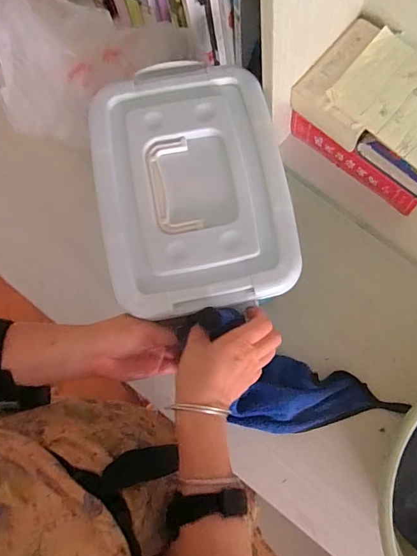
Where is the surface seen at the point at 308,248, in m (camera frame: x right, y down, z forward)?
(0.157, -0.038, 0.607)

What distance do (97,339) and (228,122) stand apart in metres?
0.276

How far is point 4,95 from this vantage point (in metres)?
0.628

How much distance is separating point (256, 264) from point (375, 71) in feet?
1.020

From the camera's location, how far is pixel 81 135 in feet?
2.071

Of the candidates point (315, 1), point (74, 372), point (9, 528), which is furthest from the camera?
point (315, 1)

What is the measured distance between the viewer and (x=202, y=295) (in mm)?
442

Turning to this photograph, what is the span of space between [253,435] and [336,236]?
30.6 centimetres

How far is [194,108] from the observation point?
19.82 inches

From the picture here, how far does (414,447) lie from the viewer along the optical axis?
1.495 ft

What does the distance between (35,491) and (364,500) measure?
0.413m

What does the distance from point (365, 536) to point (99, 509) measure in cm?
34.7

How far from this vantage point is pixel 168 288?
17.59 inches

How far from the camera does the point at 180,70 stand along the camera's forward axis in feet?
1.731

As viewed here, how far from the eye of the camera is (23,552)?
0.226m

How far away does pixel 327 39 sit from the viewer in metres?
0.539

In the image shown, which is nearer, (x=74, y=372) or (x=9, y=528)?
(x=9, y=528)

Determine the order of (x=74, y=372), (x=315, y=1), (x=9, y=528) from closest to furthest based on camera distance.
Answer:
(x=9, y=528) < (x=74, y=372) < (x=315, y=1)

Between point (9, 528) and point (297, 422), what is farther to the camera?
point (297, 422)

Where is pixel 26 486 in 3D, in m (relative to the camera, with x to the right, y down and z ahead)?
(-0.102, 0.126, 0.262)

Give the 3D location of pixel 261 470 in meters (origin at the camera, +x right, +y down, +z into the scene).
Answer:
(0.076, 0.256, 0.525)

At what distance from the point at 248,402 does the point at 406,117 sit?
1.354 feet

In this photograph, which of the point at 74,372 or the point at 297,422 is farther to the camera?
the point at 297,422
